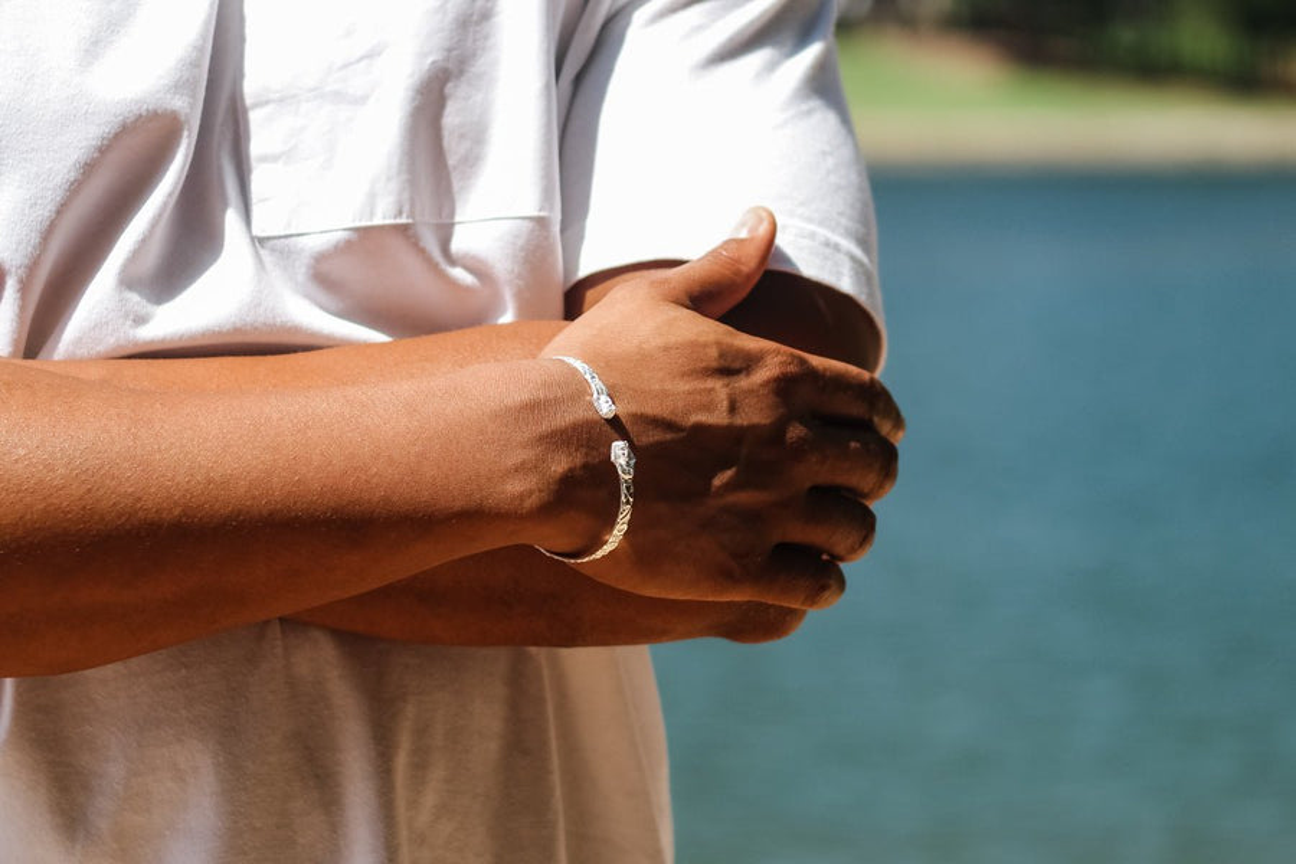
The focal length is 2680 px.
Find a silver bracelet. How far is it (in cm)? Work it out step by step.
Pixel: (618, 461)
Edges: (592, 369), (608, 552)
Size in pixels = √((608 − 592)² + (552 − 369)²) = 184 px
Actual size ≈ 6.0 cm
Distance from the camera = focal length × actual size / size in pixels = 2680 × 6.0 / 184 = 87.4 cm
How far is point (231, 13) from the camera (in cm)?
92.4
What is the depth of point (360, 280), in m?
0.930
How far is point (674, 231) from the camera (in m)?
0.956
